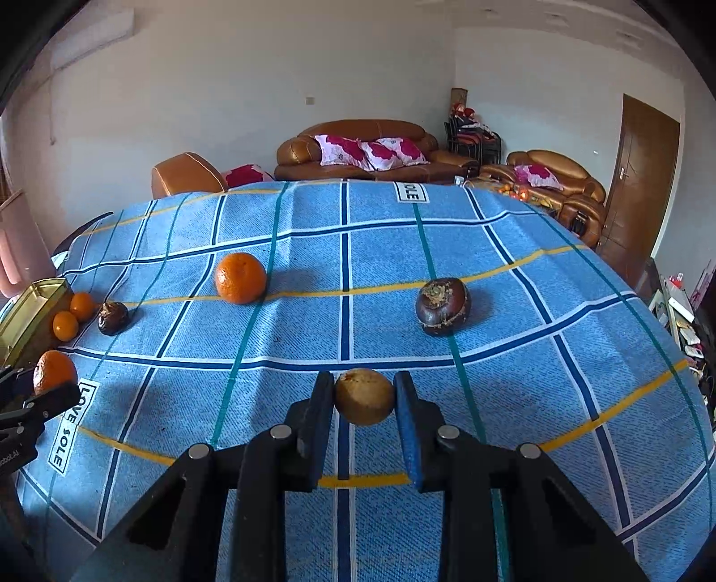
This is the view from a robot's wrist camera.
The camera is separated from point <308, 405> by 87 mm.
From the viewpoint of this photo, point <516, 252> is 230 mm away.
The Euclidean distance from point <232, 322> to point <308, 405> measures 152 mm.
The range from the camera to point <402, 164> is 2366 mm.
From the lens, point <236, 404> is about 151 mm away.
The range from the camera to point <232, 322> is 209 mm.
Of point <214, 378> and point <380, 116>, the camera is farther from point <380, 116>.
